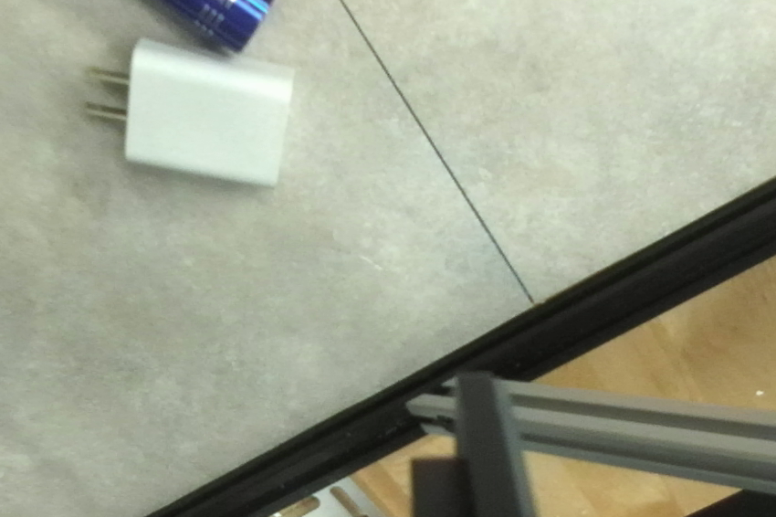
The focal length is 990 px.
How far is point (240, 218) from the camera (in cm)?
37.4
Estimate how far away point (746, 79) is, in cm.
35.7
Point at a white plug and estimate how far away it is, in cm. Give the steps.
Pixel: (203, 115)
Endpoints: (176, 169), (197, 53)
Apparent size = √((197 - 176)² + (169 - 53)²) = 118 px
Physical size ≈ 3.9 cm
Depth = focal length · physical size / apparent size = 990 · 3.9 / 118 = 32.7 cm
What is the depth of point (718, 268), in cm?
38.1
